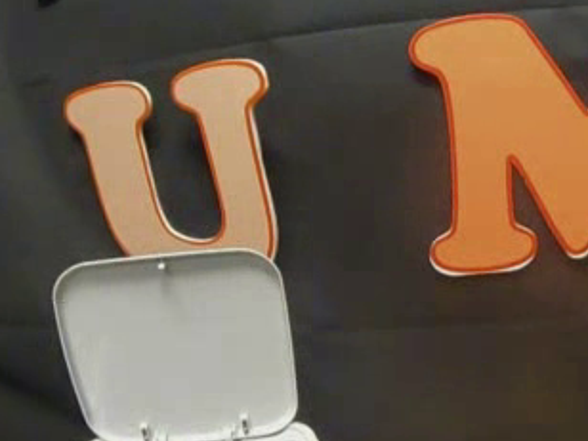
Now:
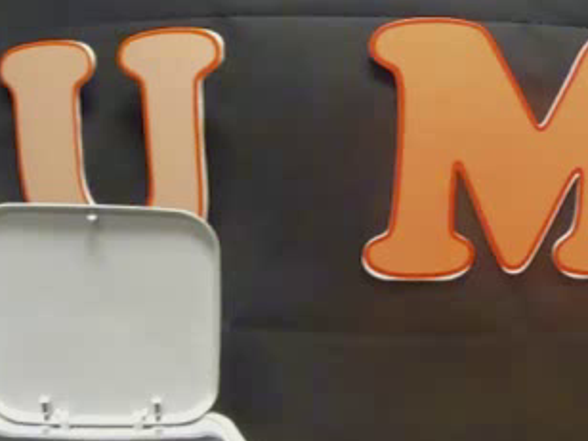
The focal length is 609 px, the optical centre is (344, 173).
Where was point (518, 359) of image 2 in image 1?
out of view
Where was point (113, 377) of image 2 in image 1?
[202, 399]
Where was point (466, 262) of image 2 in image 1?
[531, 251]
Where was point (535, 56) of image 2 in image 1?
[576, 40]
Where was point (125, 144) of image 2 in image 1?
[192, 173]
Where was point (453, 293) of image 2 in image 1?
[522, 281]
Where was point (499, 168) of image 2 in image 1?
[553, 158]
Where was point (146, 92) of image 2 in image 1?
[202, 124]
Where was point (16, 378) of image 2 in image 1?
[116, 409]
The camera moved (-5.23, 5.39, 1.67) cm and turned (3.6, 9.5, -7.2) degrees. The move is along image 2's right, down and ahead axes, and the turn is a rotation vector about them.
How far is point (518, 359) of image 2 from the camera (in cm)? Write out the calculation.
Same point in image 1: out of view, so can't triangulate
Depth ≈ 69.4 cm
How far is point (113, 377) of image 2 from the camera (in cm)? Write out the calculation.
Same point in image 1: (202, 399)
Lens distortion: too large to triangulate
Depth ≈ 47.3 cm
